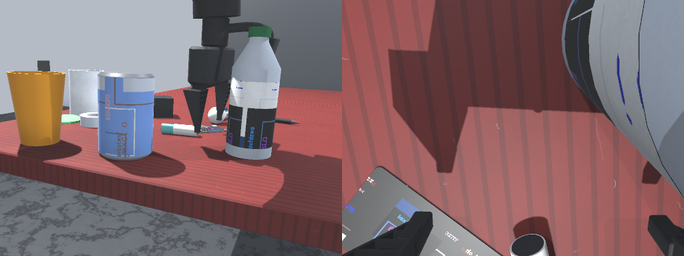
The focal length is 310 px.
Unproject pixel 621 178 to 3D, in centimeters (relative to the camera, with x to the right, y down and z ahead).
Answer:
(5.4, 2.5, 15.4)

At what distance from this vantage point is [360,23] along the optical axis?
0.464 feet

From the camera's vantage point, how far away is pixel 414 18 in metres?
0.14

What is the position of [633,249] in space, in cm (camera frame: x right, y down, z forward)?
(6.3, 6.4, 16.4)

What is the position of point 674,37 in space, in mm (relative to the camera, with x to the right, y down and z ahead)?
(14, -8, 27)

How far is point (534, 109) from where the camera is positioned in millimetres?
147

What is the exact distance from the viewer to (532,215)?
0.16m

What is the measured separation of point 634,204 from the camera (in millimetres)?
157

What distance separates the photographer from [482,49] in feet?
0.46

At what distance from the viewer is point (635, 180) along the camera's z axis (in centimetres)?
15.3

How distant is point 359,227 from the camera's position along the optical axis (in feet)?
0.56

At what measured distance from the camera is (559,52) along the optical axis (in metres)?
0.14
